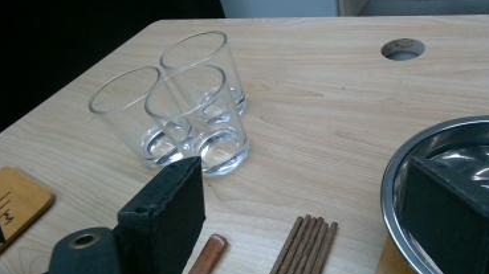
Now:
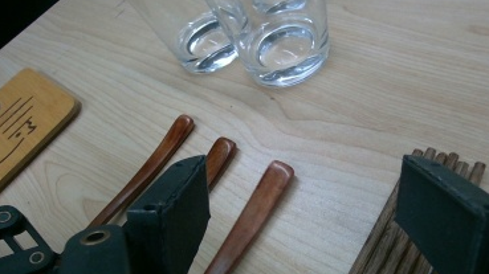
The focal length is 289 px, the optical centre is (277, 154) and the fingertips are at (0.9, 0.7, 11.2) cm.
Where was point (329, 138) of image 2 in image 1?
[246, 212]
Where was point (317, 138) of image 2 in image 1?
[238, 212]
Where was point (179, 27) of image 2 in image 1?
[141, 133]
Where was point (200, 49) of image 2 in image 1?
[158, 149]
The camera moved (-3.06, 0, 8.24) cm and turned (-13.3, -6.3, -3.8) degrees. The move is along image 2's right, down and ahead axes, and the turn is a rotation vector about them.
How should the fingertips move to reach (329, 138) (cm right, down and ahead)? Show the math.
Same point in image 1: (246, 212)
Lens distortion: small
Corrected for the turn = (246, 212) rotated by (13.3, 6.3, 3.8) degrees = (277, 143)
Shift in x = 277 - 329 = -52 px
Pixels from centre = 277 - 277 = 0 px
Depth = (focal length * move right - pixels from centre * move ahead) / shift = (289 * (-3.06) - 0 * 8.24) / (-52) = (-884.34 - 0) / (-52) = -884.34 / (-52) = 17.0 cm
Right of the camera = (x - centre x) * depth / focal length = (329 - 277) * 17.0 / 289 = 3.1 cm
Down from the camera = (y - centre y) * depth / focal length = (138 - 154) * 17.0 / 289 = -0.9 cm
Offset = (right, down, depth) - fingertips = (3.1, -0.9, 17.0) - (0.9, 0.7, 11.2) = (2.2, -1.6, 5.8) cm
Would the fingertips close on that exact spot? no
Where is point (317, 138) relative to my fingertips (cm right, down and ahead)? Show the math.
Same point in image 1: (238, 212)
Lens distortion: small
Corrected for the turn = (238, 212) rotated by (13.3, 6.3, 3.8) degrees = (269, 142)
Shift in x = 269 - 317 = -48 px
Pixels from centre = 269 - 277 = -8 px
Depth = (focal length * move right - pixels from centre * move ahead) / shift = (289 * (-3.06) - (-8) * 8.24) / (-48) = (-884.34 - (-65.92)) / (-48) = -818.42 / (-48) = 17.1 cm
Right of the camera = (x - centre x) * depth / focal length = (317 - 277) * 17.1 / 289 = 2.4 cm
Down from the camera = (y - centre y) * depth / focal length = (138 - 154) * 17.1 / 289 = -0.9 cm
Offset = (right, down, depth) - fingertips = (2.4, -0.9, 17.1) - (0.9, 0.7, 11.2) = (1.5, -1.6, 5.9) cm
Would the fingertips close on that exact spot? no
